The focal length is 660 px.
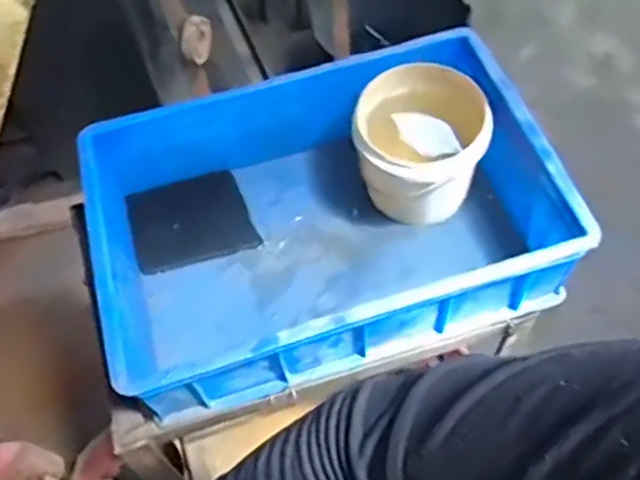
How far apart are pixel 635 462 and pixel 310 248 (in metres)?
0.671

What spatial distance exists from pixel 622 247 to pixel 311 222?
2.884 feet

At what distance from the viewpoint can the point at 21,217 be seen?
62.50 inches

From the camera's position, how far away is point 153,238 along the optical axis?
86.7cm

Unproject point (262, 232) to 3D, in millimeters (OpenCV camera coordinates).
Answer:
(-77, -9, 877)

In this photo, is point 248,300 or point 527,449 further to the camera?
point 248,300

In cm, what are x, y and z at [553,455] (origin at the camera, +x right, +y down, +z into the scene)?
(8.1, 7.5, 22.9)

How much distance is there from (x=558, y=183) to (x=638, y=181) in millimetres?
1154

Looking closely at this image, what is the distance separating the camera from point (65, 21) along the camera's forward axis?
1.225m

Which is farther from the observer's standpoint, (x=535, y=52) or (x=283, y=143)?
(x=535, y=52)

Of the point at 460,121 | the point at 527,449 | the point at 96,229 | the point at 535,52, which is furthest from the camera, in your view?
the point at 535,52

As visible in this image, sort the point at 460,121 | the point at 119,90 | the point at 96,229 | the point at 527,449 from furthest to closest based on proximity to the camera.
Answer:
1. the point at 119,90
2. the point at 460,121
3. the point at 96,229
4. the point at 527,449

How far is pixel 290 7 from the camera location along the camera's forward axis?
1.896m

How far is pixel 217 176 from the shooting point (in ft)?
2.972

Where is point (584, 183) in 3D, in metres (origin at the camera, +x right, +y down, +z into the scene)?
(0.708, -0.152, 1.768)

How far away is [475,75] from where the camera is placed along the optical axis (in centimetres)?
83.9

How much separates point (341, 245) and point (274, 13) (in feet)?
4.082

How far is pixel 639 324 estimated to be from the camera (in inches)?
59.52

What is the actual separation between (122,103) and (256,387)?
88.2 cm

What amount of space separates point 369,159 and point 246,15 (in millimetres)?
1305

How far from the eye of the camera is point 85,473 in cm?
119.8

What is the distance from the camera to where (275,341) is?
2.133ft

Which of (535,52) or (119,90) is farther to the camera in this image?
(535,52)
